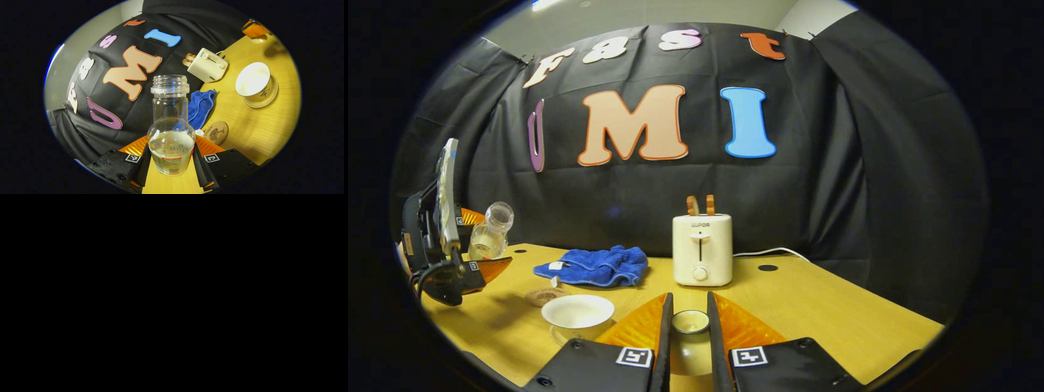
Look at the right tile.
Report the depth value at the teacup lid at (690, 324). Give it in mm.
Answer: Estimated at 102 mm.
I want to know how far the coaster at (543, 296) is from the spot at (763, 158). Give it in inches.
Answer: ~28.5 in
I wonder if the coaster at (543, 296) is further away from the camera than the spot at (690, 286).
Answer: Nope.
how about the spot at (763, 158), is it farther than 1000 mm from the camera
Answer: Nope.
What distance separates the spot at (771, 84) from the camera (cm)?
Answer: It's roughly 63.8 cm from the lens.
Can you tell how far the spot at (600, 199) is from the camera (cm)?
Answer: About 65.3 cm.
